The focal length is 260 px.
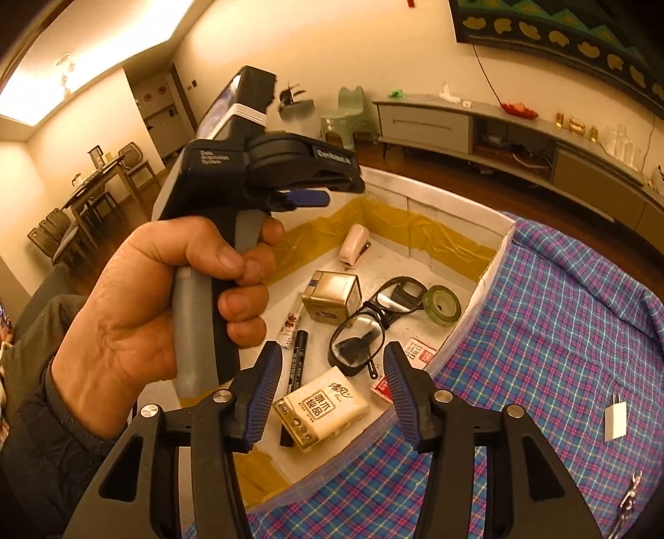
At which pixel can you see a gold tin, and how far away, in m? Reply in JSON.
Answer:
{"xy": [333, 294], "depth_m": 0.273}

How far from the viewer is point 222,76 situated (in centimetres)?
240.4

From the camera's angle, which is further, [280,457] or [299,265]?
[299,265]

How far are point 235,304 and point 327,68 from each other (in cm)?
232.8

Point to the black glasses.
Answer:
(372, 327)

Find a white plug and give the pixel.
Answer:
(613,420)

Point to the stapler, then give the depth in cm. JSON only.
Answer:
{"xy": [352, 249], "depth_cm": 34.0}

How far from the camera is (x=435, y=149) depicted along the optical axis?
129.4 cm

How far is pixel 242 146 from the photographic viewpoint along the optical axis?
0.118 metres

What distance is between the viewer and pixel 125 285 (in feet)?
0.341

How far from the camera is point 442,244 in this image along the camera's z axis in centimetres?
28.0

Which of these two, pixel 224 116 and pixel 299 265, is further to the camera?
pixel 299 265

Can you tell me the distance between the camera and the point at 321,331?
0.299m

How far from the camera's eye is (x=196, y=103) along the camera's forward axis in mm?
3291

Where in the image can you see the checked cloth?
(559, 331)

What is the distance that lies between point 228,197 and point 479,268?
25.9 centimetres

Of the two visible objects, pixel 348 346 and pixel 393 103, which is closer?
pixel 348 346

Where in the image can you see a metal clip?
(628, 498)

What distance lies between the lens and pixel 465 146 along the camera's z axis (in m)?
1.129

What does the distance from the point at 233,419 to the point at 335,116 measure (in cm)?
203.8

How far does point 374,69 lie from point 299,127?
847 mm

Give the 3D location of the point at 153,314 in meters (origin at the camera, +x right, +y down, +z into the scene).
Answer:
(-0.105, 0.020, 0.123)

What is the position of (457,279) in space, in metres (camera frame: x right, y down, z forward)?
(0.157, -0.003, 0.293)
